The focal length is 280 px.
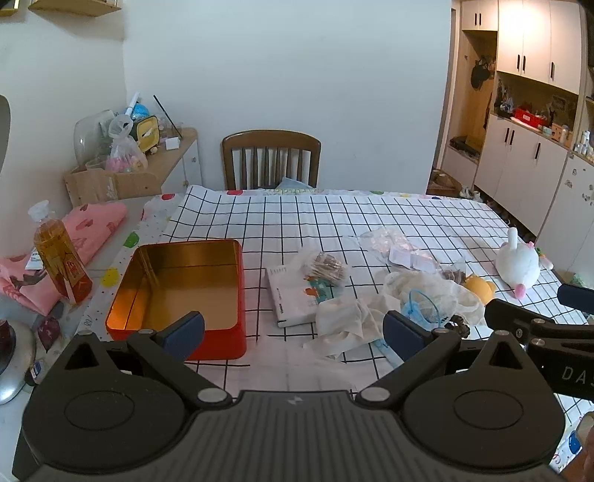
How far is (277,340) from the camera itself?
1.195ft

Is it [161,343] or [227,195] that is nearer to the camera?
[161,343]

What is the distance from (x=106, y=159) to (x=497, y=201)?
2901 mm

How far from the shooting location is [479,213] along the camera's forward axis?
0.69 m

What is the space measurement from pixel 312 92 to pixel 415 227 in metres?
0.89

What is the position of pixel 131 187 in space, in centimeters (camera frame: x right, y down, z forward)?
(-47.0, -17.2, 69.3)

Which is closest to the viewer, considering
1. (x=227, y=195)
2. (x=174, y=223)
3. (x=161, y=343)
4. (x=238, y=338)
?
(x=161, y=343)

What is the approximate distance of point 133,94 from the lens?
1.02 meters

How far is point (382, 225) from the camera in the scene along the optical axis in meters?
0.61

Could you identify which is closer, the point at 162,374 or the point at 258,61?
the point at 162,374

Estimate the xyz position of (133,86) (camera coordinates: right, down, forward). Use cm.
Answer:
(-75.8, -76.0, 99.5)

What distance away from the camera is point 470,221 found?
64.8 centimetres

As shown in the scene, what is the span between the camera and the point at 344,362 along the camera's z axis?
0.34m

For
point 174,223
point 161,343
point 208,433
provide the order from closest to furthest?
point 208,433 → point 161,343 → point 174,223

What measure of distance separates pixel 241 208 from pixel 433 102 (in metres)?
1.24

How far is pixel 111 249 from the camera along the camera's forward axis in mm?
509

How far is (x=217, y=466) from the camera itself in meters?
0.04

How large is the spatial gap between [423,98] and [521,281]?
1180 millimetres

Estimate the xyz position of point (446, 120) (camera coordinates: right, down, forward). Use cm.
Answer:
(174.2, -145.5, 260.4)

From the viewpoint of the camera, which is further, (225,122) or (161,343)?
(225,122)

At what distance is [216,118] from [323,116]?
0.51m

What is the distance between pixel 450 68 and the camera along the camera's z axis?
2.26 m

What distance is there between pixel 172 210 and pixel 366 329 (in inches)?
21.02
